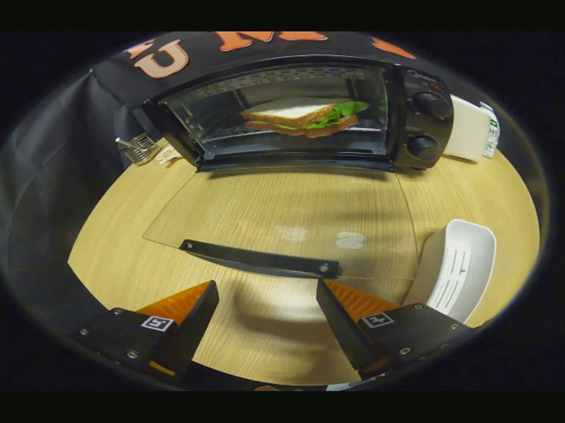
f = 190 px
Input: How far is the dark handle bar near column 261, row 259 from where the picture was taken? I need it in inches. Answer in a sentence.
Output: The dark handle bar near column 261, row 259 has a depth from the camera of 7.2in.
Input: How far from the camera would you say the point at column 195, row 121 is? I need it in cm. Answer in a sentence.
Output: Seen from the camera, the point at column 195, row 121 lies at a depth of 25.9cm.
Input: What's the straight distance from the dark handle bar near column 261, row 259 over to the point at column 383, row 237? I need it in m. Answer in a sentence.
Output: The segment joining the dark handle bar near column 261, row 259 and the point at column 383, row 237 has a length of 0.126m.
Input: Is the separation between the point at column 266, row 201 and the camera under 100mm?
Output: No
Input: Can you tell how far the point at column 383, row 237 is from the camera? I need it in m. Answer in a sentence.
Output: The point at column 383, row 237 sits 0.175m from the camera.
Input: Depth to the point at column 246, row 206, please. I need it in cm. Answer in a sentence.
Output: The point at column 246, row 206 is at a depth of 24.7cm.
